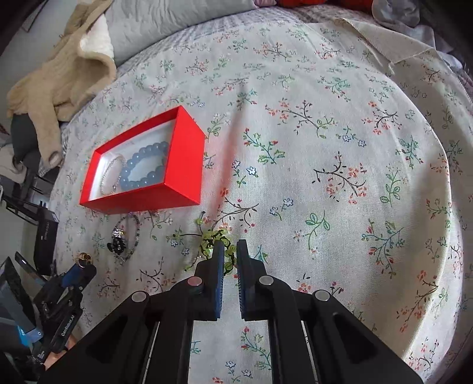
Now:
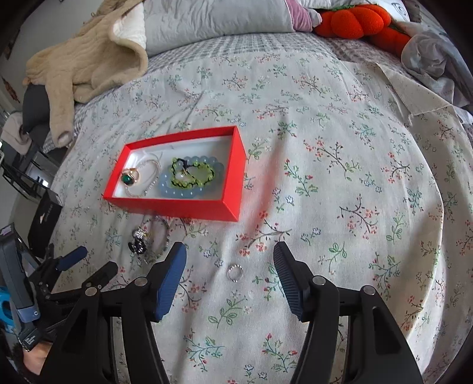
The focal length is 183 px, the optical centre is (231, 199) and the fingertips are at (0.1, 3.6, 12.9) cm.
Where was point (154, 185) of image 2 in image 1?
[119, 181]
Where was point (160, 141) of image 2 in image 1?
[122, 139]
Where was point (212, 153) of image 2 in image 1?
[164, 138]
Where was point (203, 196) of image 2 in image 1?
[153, 182]
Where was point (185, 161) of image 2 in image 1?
[141, 152]
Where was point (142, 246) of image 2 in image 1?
[120, 245]
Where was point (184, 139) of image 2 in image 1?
[140, 131]
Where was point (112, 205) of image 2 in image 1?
[94, 211]
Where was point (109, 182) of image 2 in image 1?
[84, 188]
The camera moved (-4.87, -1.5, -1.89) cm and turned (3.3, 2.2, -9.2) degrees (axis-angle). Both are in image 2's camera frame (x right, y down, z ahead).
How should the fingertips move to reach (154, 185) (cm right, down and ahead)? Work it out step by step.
Same point in image 1: (119, 181)
Lens distortion: too large to triangulate
Depth ≈ 21.3 cm
Right of the camera ≈ -9.6 cm
Down from the camera ≈ -1.9 cm
Offset = (right, down, depth) - fingertips = (-9.6, -1.9, 21.3) - (0.1, 3.6, 12.9) = (-9.7, -5.5, 8.4) cm
Is that point where the fingertips would close? no
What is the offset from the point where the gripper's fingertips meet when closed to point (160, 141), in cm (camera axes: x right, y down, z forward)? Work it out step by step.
Same point in image 1: (122, 139)
Lens distortion: too large to triangulate
Depth ≈ 22.8 cm
Right of the camera ≈ -9.7 cm
Down from the camera ≈ -8.0 cm
Offset = (right, down, depth) - fingertips = (-9.7, -8.0, 22.8) - (0.1, 3.6, 12.9) = (-9.8, -11.6, 9.9) cm
Is that point where the fingertips would close? no
